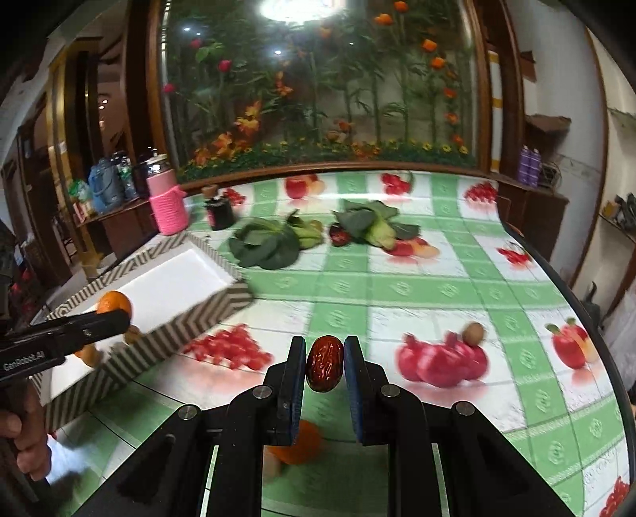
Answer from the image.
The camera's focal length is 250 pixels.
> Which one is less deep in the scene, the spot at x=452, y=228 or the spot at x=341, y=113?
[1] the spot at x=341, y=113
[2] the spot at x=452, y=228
2
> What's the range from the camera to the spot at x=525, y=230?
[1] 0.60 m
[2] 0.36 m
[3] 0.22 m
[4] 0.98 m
4
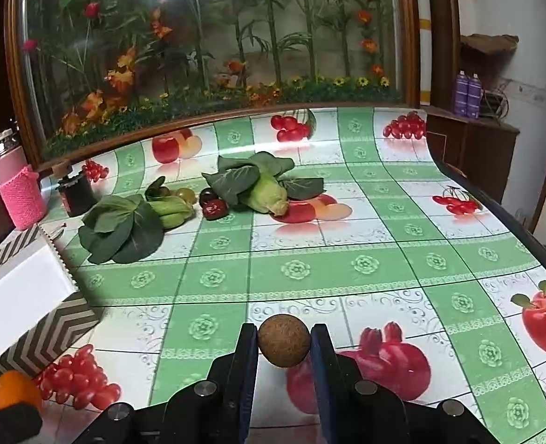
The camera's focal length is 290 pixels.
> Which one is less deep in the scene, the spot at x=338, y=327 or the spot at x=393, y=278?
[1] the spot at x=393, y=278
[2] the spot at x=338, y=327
2
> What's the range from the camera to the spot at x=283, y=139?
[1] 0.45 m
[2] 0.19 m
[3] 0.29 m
1
